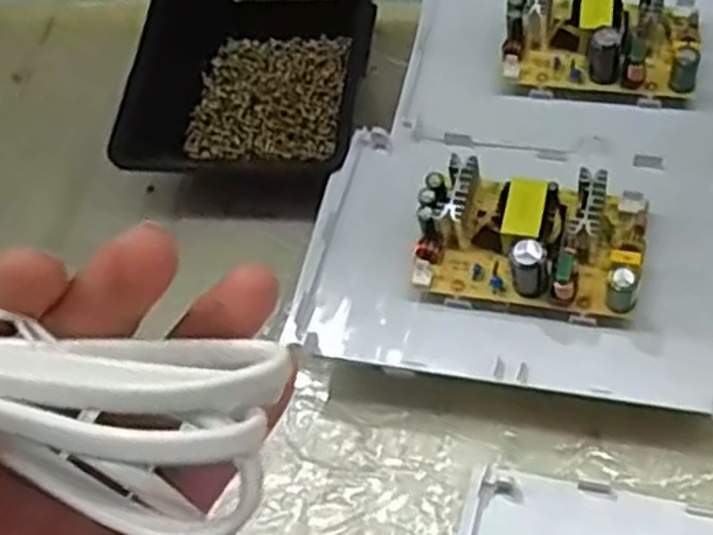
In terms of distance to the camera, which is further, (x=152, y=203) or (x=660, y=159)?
(x=152, y=203)

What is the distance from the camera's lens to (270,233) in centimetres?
48.0

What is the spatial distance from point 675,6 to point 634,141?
0.08 meters

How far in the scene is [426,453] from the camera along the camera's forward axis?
391mm

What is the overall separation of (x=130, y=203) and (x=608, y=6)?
0.913ft

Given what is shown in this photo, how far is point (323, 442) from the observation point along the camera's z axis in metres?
0.40

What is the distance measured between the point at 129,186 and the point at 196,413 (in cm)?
33.4

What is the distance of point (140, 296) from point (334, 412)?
223 mm

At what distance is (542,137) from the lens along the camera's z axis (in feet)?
1.35

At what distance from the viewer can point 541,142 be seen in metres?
0.41

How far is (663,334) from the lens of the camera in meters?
0.35

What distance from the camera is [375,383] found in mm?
410

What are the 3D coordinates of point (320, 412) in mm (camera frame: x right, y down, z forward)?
(-12, 66, 409)

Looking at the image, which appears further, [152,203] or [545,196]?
[152,203]

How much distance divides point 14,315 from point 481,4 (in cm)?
32.8

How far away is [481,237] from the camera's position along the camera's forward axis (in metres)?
0.38

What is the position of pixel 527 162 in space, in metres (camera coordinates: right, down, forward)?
(0.084, -0.051, 0.402)

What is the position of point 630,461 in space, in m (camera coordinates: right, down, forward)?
(0.122, 0.086, 0.364)

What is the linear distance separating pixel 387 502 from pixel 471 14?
255 mm

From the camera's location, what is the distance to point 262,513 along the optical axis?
15.35 inches
